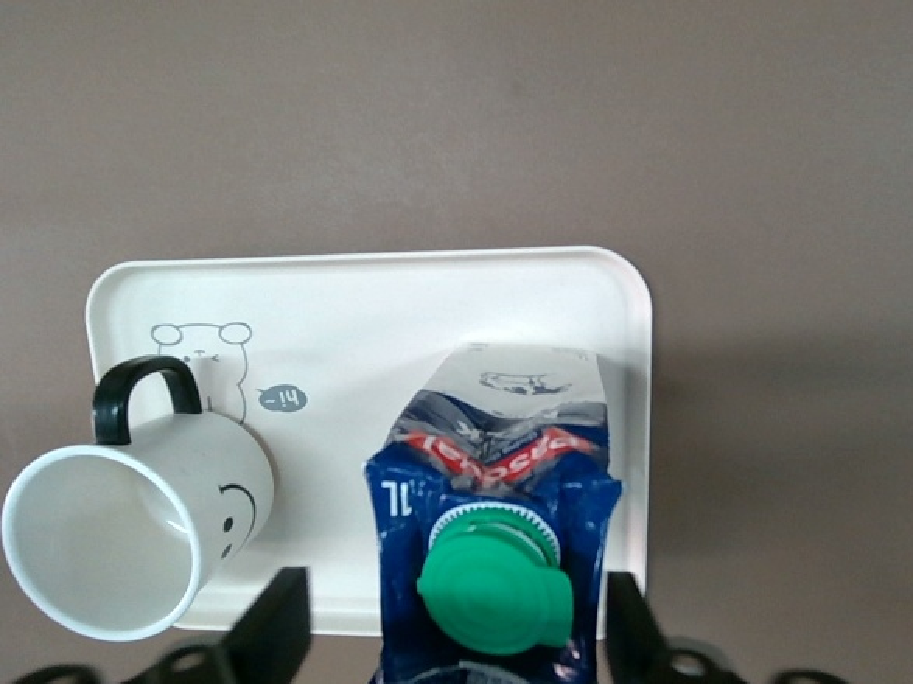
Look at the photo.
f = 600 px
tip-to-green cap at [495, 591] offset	0.4 inches to the right, 0.5 inches up and 0.9 inches back.
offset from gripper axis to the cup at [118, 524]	7.6 inches to the left and 1.5 inches down.
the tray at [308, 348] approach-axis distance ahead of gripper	6.9 inches.
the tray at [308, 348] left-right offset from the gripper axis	3.7 inches to the left.
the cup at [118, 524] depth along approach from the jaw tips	6.1 inches.
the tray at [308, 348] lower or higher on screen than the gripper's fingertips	Higher.
